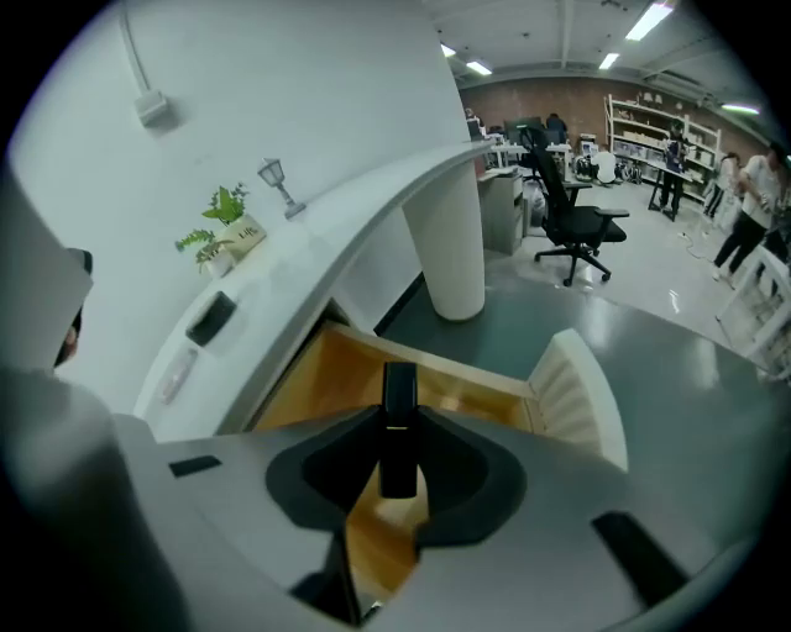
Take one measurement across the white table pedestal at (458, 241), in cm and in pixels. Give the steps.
Actual span ≈ 26.0 cm
Edges: (415, 247), (483, 238)
Span in the image = √((483 - 415)² + (247 - 238)²) = 69 px
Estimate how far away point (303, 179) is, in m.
0.528
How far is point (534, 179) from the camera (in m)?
2.460
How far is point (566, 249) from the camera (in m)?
1.171
